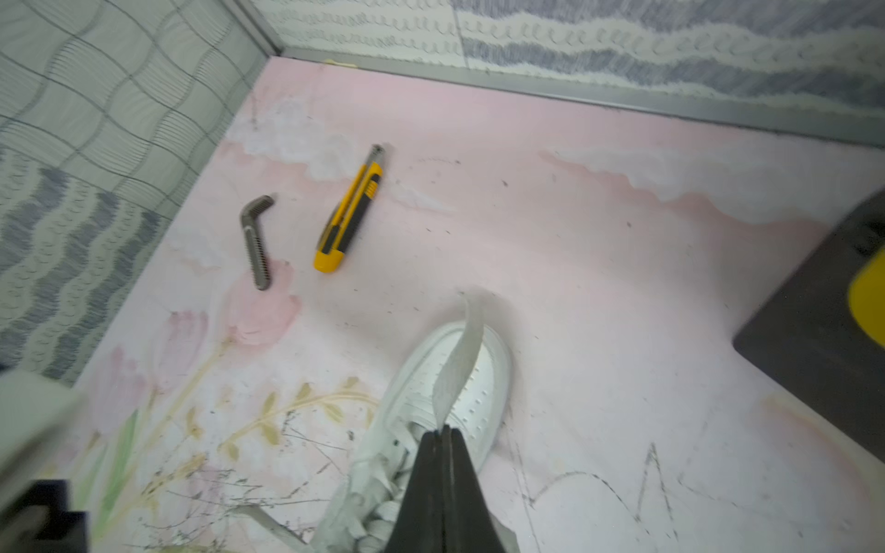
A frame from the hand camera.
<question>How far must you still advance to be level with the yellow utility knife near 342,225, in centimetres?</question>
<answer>Estimated 27.4 centimetres.</answer>
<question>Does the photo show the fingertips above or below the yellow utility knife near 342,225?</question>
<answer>In the photo, the fingertips are below the yellow utility knife near 342,225.</answer>
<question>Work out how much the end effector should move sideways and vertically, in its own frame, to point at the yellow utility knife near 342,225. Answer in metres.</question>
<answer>Aligning the claw with the yellow utility knife near 342,225 in the tool frame takes 0.112 metres to the left and 0.027 metres down.</answer>
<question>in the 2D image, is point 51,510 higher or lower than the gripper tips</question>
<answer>Point 51,510 is lower in the 2D image.</answer>
